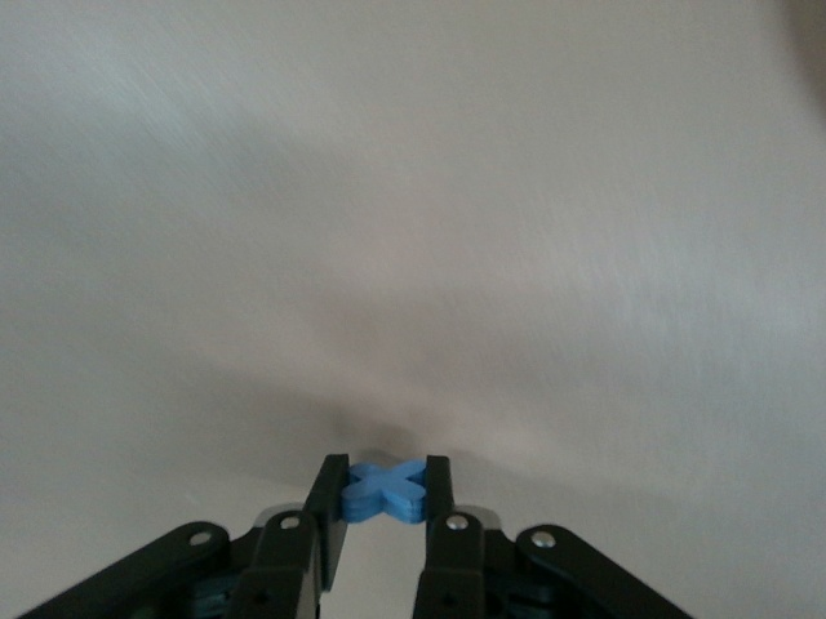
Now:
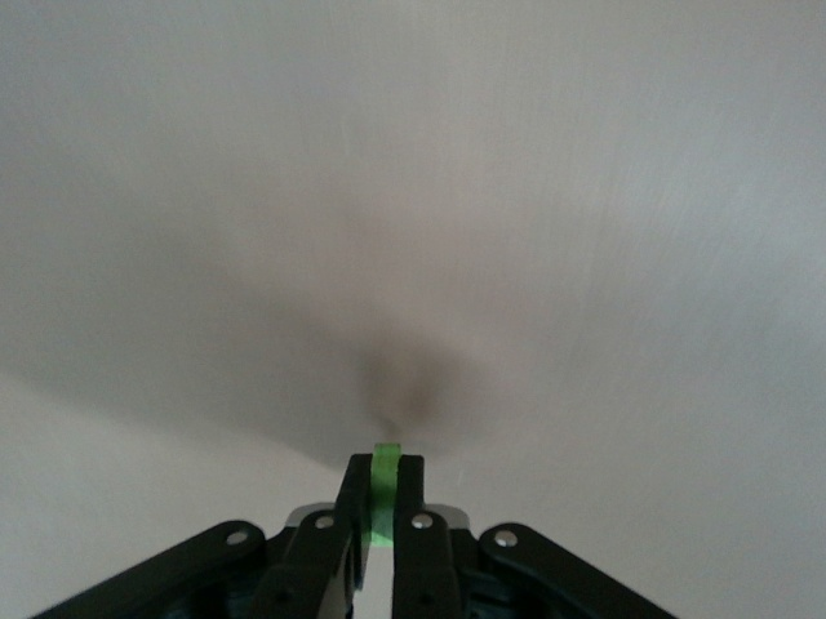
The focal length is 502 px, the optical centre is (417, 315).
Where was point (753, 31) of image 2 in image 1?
[475, 377]
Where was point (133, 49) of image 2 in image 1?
[10, 457]
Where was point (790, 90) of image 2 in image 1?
[518, 410]
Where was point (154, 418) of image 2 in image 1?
out of view
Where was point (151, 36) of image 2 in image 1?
[24, 446]
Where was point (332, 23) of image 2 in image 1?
[162, 418]
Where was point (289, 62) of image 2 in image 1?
[134, 448]
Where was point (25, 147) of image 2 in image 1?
out of view
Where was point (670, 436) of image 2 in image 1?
out of view
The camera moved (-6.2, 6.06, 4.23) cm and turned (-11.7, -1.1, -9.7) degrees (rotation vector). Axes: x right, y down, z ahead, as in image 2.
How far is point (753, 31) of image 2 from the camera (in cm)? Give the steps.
Same point in image 1: (475, 377)
Lens distortion: small
Corrected for the turn = (475, 377) rotated by (11.7, 1.1, 9.7) degrees = (482, 284)
Shift in x = 482 − 753 = -271 px
Pixels from centre = 482 − 417 = 65 px
Depth = (focal length × move right − pixels from centre × move ahead) ÷ shift = (502 × (-6.2) − 65 × 4.23) ÷ (-271) = (-3112.4 − 274.95) ÷ (-271) = -3387.35 ÷ (-271) = 12.5 cm
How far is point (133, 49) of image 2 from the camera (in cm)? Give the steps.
Same point in image 1: (10, 457)
Lens distortion: small
Corrected for the turn = (10, 457) rotated by (11.7, 1.1, 9.7) degrees = (25, 284)
Shift in y = 284 − 49 = 235 px
Pixels from centre = 284 − 315 = -31 px
Depth = (focal length × move down − pixels from centre × move ahead) ÷ shift = (502 × 6.06 − (-31) × 4.23) ÷ 235 = (3042.12 − (-131.13)) ÷ 235 = 3173.25 ÷ 235 = 13.5 cm
